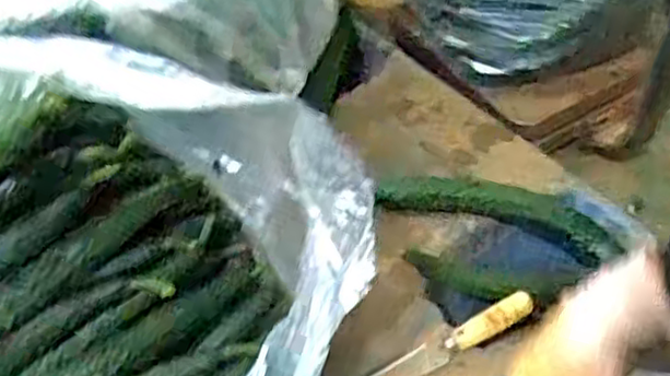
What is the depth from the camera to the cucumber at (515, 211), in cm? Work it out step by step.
Edge pixels: (381, 180), (625, 250)
Actual span across the line of sight: about 26.9 cm
Span in the image = sqrt((625 - 381)^2 + (250 - 180)^2) = 254 px
Focal length: about 760 px
Distance from the camera = focal length * actual span / span in the image = 760 * 26.9 / 254 = 80.5 cm
